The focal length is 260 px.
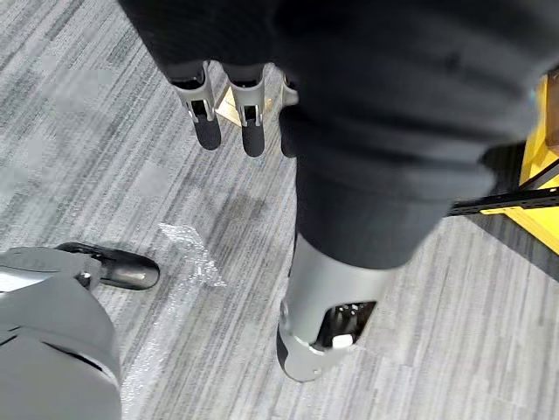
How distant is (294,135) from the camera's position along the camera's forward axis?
0.07 metres

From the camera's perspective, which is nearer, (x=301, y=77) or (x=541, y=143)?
(x=301, y=77)

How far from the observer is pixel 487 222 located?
87.7 centimetres

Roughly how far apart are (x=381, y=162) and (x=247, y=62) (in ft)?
0.16

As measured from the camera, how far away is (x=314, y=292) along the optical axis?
0.304 feet

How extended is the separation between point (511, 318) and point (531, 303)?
10.3 cm

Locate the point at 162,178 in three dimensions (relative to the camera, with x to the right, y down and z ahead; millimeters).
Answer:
(-283, -89, 603)

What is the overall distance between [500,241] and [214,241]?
92.2 cm

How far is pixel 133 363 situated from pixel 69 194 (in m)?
0.38

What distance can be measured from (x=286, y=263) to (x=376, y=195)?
62.3 cm

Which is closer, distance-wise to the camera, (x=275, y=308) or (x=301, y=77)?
(x=301, y=77)

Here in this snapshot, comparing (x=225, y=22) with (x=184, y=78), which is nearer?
(x=225, y=22)

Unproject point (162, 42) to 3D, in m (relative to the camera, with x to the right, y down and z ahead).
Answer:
(-0.038, -0.054, 0.081)

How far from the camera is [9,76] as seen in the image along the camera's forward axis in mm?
554

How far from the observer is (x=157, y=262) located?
591 millimetres

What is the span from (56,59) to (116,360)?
70.6 centimetres

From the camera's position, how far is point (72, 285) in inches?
9.42

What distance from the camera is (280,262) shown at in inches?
26.41

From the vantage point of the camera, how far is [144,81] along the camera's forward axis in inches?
24.19

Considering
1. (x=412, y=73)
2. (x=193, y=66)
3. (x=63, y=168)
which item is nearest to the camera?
(x=412, y=73)

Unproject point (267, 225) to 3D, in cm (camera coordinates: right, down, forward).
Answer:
(-4.8, 2.0, 66.3)

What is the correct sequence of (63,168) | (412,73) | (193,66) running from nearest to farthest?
(412,73), (193,66), (63,168)

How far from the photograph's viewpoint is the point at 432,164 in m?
0.06
